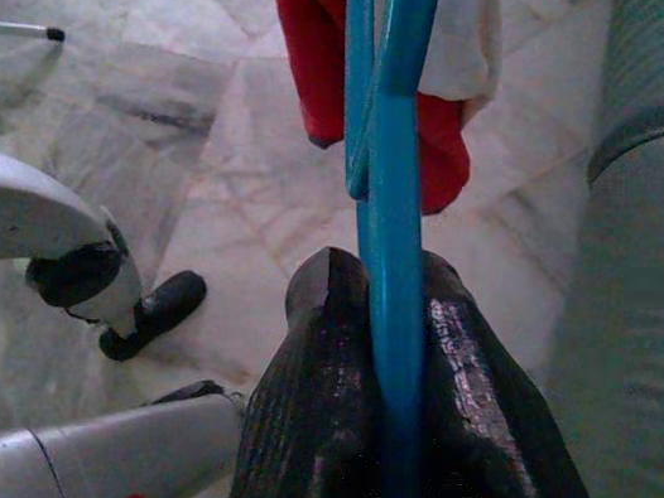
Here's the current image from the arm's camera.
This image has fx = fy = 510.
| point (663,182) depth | 371 mm |
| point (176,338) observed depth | 778 mm |
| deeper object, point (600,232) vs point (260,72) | point (260,72) |
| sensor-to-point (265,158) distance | 855 mm |
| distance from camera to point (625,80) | 452 mm |
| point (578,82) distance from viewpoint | 818 mm |
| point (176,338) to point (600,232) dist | 603 mm |
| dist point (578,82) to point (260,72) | 539 mm |
